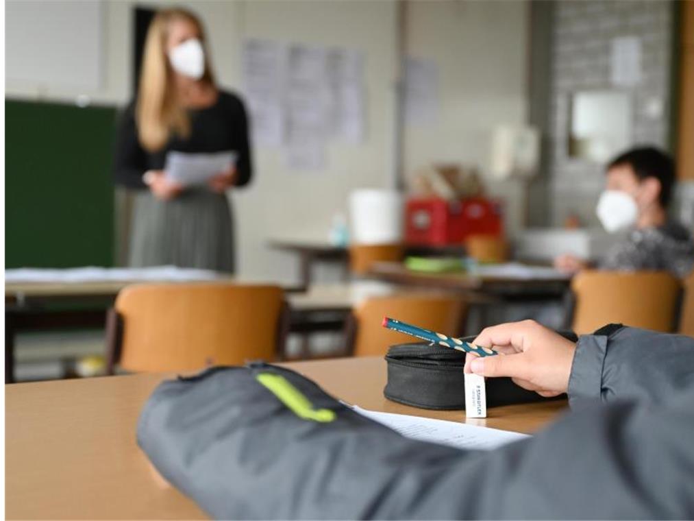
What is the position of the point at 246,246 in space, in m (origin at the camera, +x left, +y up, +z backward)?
(0.64, 0.09, -6.22)

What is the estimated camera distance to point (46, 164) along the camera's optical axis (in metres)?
5.15

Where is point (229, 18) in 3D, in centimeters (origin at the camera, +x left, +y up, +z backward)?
(73, 150, -597)

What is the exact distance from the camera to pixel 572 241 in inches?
247

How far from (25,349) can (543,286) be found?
2.91m

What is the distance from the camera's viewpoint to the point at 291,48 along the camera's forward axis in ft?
20.6

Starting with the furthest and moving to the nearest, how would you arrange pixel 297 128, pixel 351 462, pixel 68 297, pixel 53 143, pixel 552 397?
pixel 297 128, pixel 53 143, pixel 68 297, pixel 552 397, pixel 351 462

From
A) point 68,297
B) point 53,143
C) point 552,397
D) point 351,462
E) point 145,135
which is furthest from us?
point 53,143

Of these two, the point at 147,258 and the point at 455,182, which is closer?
the point at 147,258

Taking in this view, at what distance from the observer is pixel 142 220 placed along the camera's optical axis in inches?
145

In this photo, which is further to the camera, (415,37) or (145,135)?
(415,37)

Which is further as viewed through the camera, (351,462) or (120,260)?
(120,260)

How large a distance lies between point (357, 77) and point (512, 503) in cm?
631

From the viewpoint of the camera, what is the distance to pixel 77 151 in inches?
206

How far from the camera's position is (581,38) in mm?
7275

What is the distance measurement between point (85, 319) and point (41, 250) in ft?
8.23

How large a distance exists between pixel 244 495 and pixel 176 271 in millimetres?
2717

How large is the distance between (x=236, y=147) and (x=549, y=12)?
4.42 m

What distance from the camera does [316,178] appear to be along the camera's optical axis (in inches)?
255

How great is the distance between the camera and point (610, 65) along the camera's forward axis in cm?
705

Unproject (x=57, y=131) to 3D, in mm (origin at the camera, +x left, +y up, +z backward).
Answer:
(1554, 689, -5189)

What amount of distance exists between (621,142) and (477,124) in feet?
3.47

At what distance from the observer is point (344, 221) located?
21.6 feet
